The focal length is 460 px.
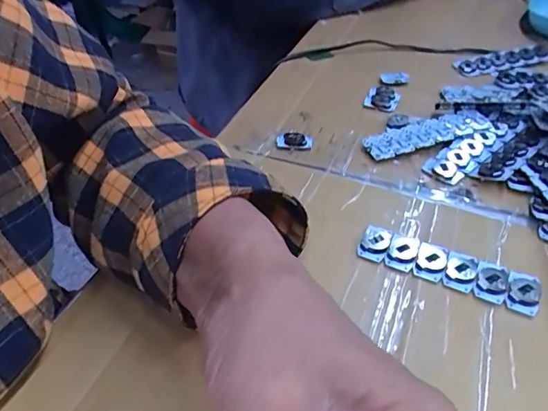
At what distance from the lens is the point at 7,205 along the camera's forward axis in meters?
0.214

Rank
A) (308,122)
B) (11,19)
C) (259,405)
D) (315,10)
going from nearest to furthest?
(259,405) → (11,19) → (308,122) → (315,10)

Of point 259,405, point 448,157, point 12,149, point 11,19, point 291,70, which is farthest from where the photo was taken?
point 291,70

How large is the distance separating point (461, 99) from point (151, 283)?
327 mm

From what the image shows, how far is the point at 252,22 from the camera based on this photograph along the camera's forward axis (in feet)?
2.110

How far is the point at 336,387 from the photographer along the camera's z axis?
129 mm

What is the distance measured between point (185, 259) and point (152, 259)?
0.019m

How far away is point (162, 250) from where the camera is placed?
21.6cm

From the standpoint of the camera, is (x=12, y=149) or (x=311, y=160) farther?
(x=311, y=160)

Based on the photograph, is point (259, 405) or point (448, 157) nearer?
point (259, 405)

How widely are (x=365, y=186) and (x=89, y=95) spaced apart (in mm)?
201

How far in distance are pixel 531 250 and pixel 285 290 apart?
228 millimetres

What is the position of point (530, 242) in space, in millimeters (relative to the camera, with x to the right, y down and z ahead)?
(173, 25, 310)

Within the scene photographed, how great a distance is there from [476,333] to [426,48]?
1.270 ft

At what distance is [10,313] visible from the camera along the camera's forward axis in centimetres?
22.2

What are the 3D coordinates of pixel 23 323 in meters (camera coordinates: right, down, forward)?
(-0.123, 0.058, 0.226)

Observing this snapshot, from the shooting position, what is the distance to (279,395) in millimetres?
116

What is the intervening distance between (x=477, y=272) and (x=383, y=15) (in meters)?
0.386

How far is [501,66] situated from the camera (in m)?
0.481

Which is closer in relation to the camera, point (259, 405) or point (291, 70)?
point (259, 405)

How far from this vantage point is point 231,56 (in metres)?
0.739

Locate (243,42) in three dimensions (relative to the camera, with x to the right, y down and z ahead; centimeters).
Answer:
(-4.6, -24.3, 68.7)

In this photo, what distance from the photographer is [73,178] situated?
28.0 cm
